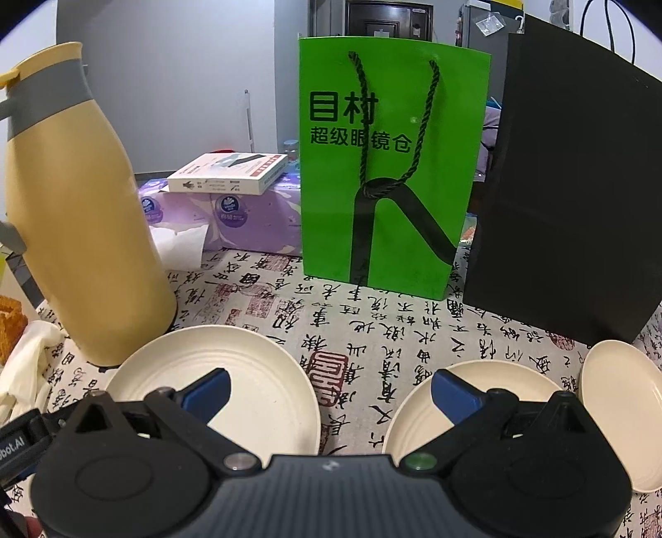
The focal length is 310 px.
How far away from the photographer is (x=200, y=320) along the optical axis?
0.329 m

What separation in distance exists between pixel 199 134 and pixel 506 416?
10.407 feet

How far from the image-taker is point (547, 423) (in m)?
0.062

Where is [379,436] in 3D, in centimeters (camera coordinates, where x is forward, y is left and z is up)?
(23.8, -4.0, -11.5)

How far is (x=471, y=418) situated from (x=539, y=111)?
0.284 metres

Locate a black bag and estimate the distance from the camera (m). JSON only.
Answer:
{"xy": [579, 198], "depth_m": 0.219}

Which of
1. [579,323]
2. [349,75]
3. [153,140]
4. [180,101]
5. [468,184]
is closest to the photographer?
[349,75]

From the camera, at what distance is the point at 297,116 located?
271.6 centimetres

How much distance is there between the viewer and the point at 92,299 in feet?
0.729

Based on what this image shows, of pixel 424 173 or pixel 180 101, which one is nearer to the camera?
pixel 424 173

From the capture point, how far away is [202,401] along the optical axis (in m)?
0.101

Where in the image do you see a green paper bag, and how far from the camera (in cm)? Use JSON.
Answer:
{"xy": [388, 174], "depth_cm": 28.3}

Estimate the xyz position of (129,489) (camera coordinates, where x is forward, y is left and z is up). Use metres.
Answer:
(0.039, 0.038, -0.035)

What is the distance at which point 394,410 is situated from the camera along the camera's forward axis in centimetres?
25.6

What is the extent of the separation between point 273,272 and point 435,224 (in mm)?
212

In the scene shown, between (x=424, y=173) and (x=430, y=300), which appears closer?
(x=424, y=173)

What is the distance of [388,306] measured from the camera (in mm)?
355

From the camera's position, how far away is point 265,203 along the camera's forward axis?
36.7 centimetres

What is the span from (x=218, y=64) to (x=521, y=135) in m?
2.826
